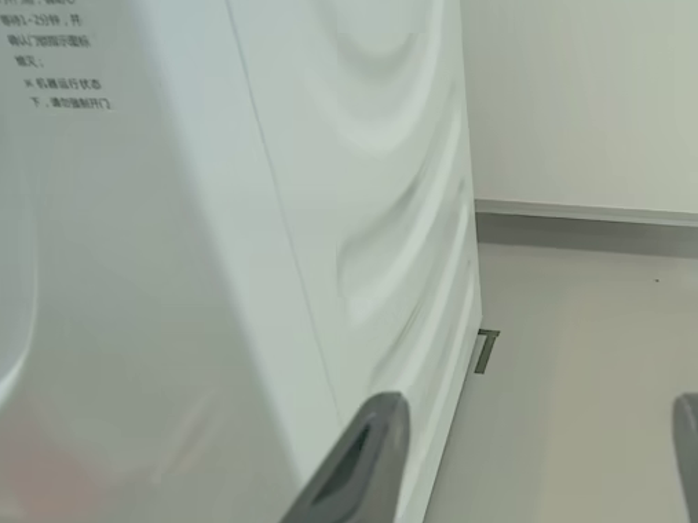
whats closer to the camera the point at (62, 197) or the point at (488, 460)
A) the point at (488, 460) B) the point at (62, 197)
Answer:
B) the point at (62, 197)
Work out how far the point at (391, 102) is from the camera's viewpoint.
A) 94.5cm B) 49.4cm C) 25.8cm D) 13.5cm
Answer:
B) 49.4cm
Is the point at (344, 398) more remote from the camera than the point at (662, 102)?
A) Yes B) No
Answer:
B) No
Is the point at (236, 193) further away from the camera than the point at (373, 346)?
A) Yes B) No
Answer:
B) No
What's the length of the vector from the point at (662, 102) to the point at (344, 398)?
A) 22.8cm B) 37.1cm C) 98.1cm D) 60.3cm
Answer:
D) 60.3cm
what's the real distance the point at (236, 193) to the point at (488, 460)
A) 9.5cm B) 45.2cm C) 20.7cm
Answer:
B) 45.2cm
